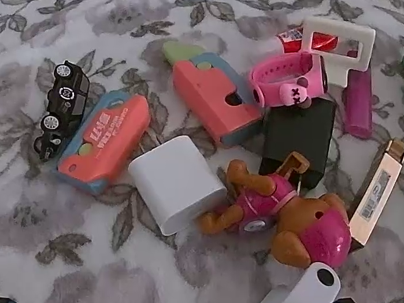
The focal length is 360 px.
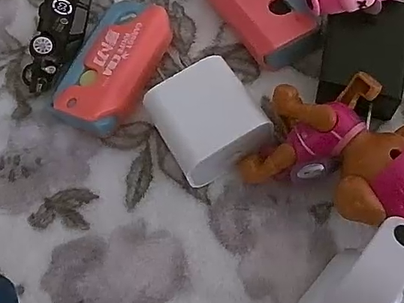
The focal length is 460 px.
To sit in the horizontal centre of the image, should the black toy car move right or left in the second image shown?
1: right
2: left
1
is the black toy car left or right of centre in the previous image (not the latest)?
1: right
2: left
2
